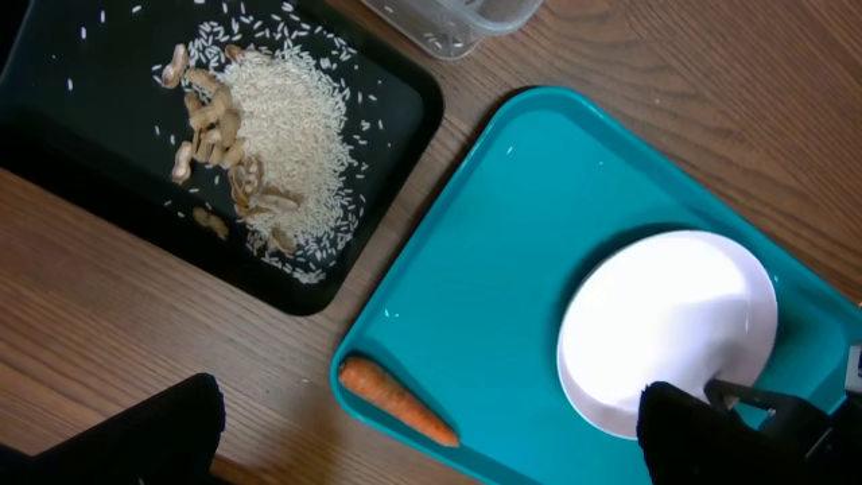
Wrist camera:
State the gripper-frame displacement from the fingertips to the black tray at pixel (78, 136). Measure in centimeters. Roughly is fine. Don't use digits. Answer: twenty-four centimetres to the left, then one centimetre up, then twenty-three centimetres forward
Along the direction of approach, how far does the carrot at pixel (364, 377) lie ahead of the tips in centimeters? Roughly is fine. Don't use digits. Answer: nineteen centimetres
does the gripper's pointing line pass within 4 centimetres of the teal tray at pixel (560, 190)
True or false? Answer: false
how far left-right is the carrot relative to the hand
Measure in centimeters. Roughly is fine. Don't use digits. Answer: five centimetres to the left
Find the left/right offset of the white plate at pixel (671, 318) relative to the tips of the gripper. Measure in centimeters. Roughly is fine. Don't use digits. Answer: twenty centimetres to the right
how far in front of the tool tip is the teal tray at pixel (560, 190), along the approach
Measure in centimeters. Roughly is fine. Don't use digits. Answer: twenty-five centimetres
